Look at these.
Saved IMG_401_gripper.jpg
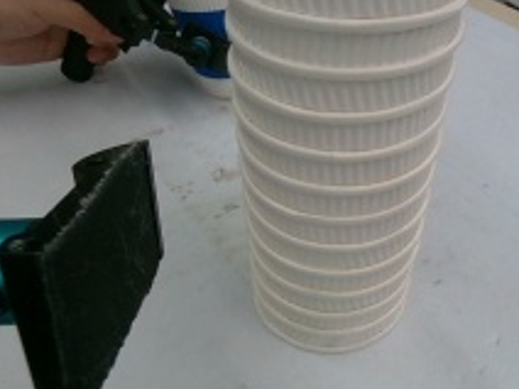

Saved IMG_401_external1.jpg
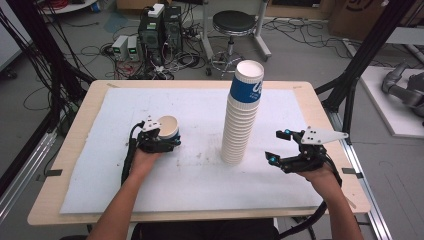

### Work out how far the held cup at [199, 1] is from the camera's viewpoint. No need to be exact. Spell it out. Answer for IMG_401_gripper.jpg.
thirty-five centimetres

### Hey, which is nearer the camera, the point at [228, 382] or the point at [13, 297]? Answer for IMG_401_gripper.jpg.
the point at [13, 297]

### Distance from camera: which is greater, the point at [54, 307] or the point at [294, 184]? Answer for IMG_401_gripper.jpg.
the point at [294, 184]

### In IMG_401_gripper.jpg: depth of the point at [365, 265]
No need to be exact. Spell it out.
twenty-one centimetres

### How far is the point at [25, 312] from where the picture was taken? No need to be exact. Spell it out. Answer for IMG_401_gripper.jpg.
eight centimetres

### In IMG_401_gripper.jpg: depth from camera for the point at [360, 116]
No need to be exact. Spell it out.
sixteen centimetres

